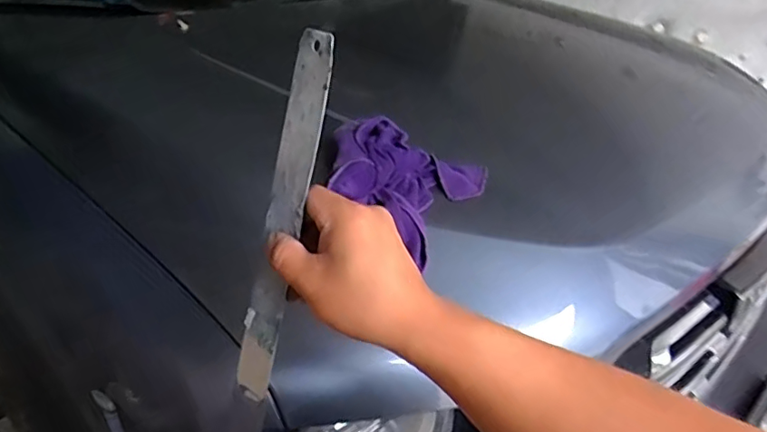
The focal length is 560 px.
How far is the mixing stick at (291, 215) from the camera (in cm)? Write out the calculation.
Edges: (322, 30), (249, 398)
True size ~ 25.7 cm
Apparent size = sqrt((322 - 249)**2 + (398 - 30)**2) = 375 px
Depth = focal length * true size / apparent size = 560 * 25.7 / 375 = 38.4 cm
